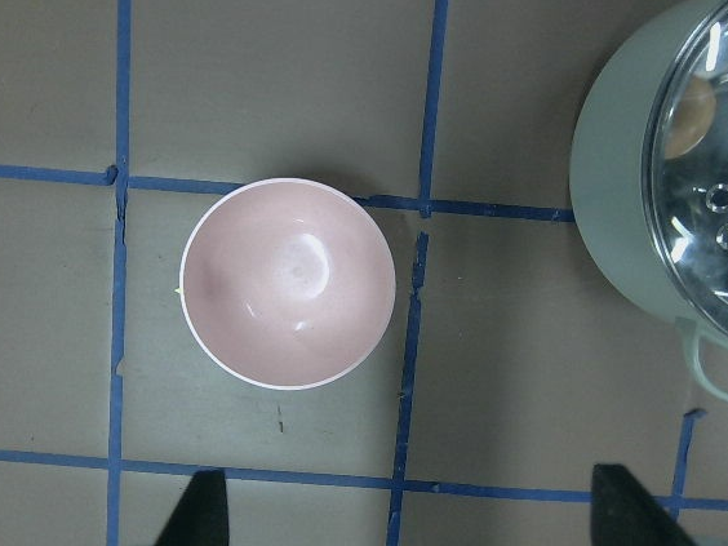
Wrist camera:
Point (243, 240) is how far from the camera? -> Depth: 456 millimetres.
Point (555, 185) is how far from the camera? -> Depth: 474 millimetres.
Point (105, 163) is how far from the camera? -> Depth: 466 millimetres.
